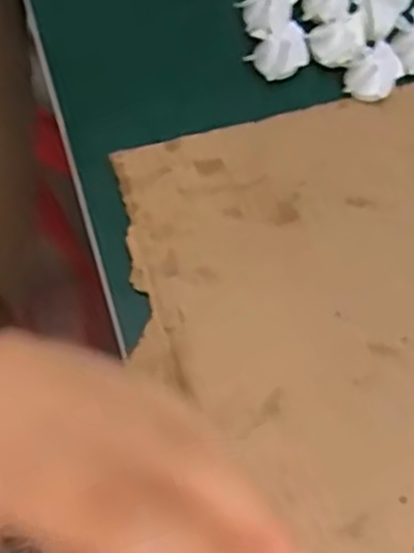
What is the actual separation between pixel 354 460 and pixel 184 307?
11.2cm

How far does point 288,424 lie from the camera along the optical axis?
1.056 feet

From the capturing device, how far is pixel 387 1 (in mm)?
403

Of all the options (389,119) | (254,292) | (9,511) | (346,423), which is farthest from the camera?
(389,119)

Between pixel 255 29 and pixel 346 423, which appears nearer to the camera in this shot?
pixel 346 423

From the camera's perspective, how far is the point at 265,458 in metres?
0.316

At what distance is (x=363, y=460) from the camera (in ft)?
1.031

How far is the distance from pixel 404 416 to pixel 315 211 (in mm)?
116

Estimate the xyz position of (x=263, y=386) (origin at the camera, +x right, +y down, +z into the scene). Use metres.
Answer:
(0.027, 0.053, 0.332)

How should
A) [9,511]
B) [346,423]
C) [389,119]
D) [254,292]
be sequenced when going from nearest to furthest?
[9,511]
[346,423]
[254,292]
[389,119]

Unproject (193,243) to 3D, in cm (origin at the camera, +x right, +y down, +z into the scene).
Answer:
(-0.6, -1.6, 36.7)

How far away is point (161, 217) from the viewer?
37.2 centimetres

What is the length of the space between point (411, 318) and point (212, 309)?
0.326 ft

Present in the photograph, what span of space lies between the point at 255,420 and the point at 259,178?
13.3cm

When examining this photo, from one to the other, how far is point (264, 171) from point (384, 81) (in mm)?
81

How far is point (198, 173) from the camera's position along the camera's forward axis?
1.260ft

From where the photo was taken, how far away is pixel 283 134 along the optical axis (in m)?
0.394

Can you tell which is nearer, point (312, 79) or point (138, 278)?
point (138, 278)

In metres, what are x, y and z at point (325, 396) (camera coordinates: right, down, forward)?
(0.057, 0.057, 0.328)

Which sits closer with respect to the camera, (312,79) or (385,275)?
(385,275)

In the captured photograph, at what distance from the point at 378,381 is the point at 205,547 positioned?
0.202m

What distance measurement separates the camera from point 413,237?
1.182ft

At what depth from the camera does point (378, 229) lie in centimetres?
36.4
